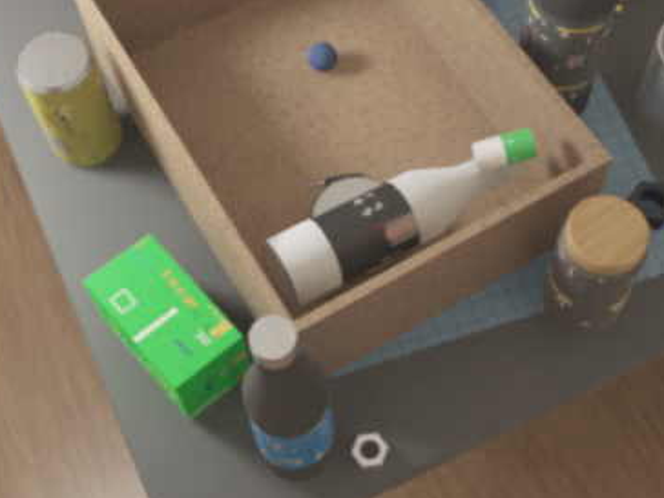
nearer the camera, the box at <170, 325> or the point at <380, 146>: The box at <170, 325>.
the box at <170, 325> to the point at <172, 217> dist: 16.1 centimetres.
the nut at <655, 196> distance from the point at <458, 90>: 21.5 centimetres.
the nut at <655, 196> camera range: 95.6 centimetres.
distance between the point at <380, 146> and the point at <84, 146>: 27.0 centimetres.
